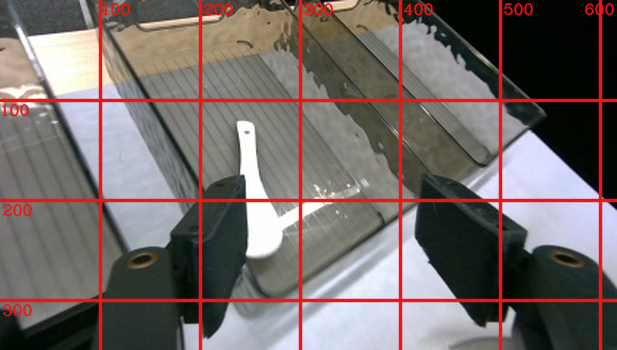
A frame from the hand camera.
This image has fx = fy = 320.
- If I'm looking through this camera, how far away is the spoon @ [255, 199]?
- Looks like 25 centimetres.
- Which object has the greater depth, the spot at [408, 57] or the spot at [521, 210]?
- My answer is the spot at [408, 57].
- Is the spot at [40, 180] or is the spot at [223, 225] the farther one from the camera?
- The farther one is the spot at [40, 180].
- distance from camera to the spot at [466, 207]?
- 8 centimetres or so.
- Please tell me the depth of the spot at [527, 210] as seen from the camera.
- The spot at [527, 210] sits about 36 centimetres away.
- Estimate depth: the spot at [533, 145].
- 44 centimetres or so.
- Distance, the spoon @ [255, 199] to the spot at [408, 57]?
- Estimated: 31 centimetres.
